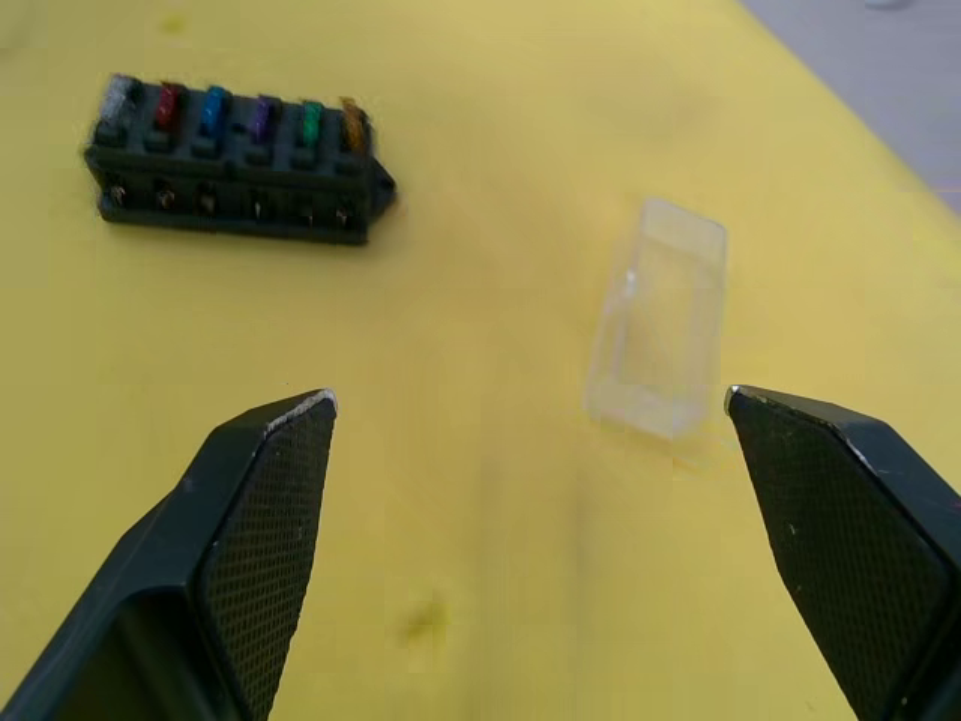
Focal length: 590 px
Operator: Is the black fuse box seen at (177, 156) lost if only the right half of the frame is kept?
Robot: yes
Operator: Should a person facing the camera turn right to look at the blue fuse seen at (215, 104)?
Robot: yes
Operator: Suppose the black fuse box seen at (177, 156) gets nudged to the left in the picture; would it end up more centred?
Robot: no
